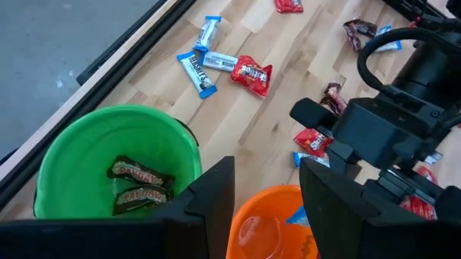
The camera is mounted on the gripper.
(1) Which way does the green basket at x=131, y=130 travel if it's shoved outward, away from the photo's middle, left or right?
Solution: left
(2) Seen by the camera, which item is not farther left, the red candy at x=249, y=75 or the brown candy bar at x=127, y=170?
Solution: the red candy
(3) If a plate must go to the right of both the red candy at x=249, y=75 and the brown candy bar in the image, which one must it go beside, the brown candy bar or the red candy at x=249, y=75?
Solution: the red candy
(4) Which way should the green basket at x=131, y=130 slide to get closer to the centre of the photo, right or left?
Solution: right
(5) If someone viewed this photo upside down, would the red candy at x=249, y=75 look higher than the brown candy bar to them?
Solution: no
